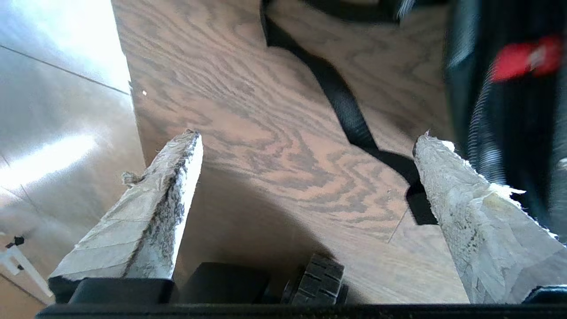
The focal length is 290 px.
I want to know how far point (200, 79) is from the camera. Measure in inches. 14.9
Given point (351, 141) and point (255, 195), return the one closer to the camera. point (351, 141)
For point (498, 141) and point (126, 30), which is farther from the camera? point (126, 30)
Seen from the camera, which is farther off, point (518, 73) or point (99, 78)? point (99, 78)
